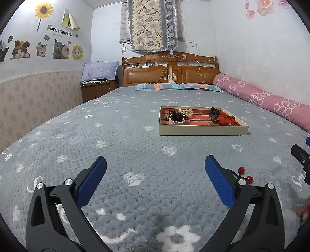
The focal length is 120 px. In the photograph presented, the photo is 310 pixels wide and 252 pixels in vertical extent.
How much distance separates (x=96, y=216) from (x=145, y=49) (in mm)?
2221

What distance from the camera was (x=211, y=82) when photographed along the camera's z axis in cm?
183.2

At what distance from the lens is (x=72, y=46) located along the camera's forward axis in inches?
51.88

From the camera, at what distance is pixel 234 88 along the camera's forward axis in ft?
4.047

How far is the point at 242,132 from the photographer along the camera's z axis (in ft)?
1.118

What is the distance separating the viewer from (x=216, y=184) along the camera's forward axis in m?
0.082

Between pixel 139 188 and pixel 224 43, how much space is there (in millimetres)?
2348

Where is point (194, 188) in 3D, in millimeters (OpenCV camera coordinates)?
(68, 114, 180)

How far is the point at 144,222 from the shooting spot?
0.121 metres

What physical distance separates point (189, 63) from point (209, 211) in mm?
2241

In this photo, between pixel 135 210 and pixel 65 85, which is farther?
pixel 65 85

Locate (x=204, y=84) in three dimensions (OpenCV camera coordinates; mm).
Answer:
(776, -609, 1699)

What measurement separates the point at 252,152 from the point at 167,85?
1471 mm

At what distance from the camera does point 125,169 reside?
232 millimetres

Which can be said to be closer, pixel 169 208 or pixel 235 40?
pixel 169 208

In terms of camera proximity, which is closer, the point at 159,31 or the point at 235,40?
the point at 235,40

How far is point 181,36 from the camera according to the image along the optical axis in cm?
174.8
